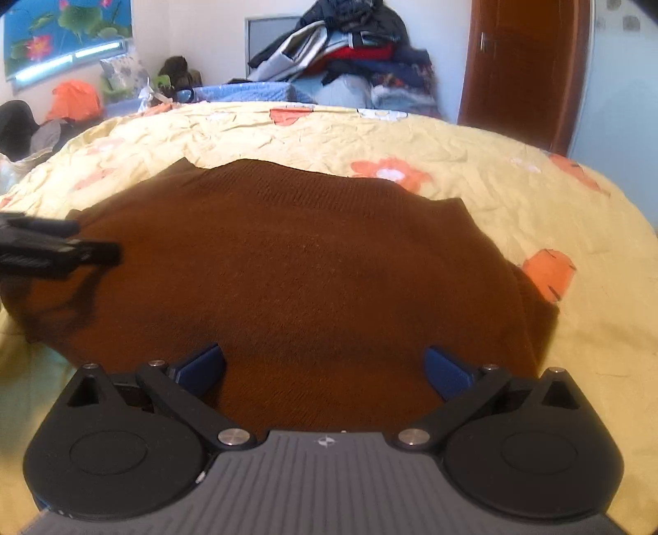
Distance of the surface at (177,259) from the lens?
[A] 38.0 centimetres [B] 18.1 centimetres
B
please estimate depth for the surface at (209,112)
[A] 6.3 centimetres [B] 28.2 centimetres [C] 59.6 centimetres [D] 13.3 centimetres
C
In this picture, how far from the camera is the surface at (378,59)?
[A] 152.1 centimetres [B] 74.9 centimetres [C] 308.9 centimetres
A
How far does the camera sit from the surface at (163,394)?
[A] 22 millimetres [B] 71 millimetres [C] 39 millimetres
B
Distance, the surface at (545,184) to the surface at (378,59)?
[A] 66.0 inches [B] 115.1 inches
A
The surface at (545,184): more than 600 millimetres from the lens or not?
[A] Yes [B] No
B
